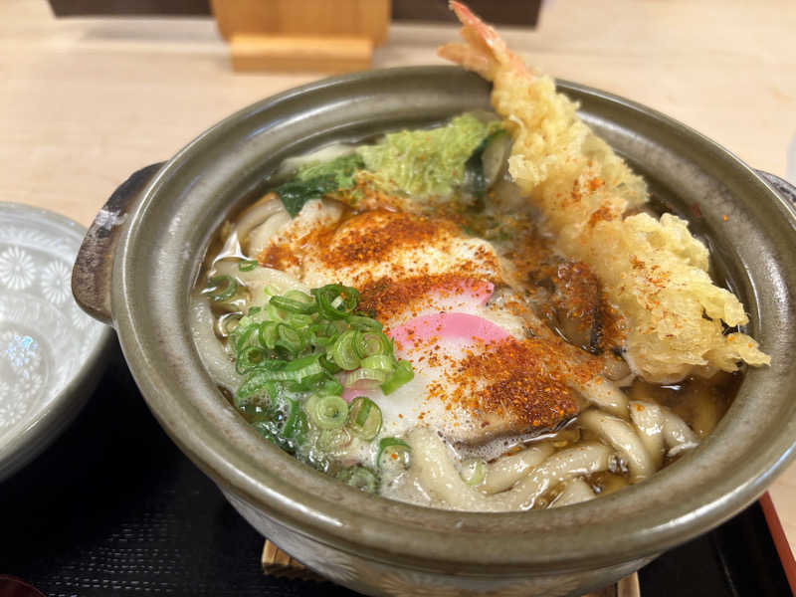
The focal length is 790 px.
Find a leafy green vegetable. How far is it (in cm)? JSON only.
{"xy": [426, 156], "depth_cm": 30.5}
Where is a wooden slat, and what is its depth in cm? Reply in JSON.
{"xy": [299, 53], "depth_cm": 43.0}
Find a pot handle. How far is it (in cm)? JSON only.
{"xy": [105, 246], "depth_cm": 24.6}
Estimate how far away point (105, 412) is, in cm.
28.6
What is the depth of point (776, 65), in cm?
46.9
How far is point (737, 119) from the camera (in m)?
0.425
